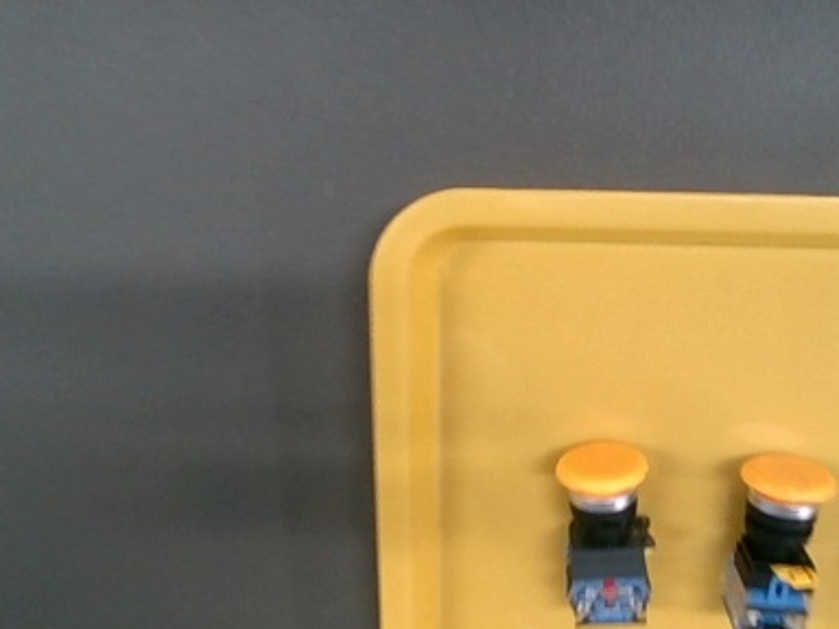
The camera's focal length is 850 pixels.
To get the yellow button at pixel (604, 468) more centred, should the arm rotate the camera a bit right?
Yes.

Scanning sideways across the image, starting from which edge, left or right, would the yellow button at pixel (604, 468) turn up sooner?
Right.

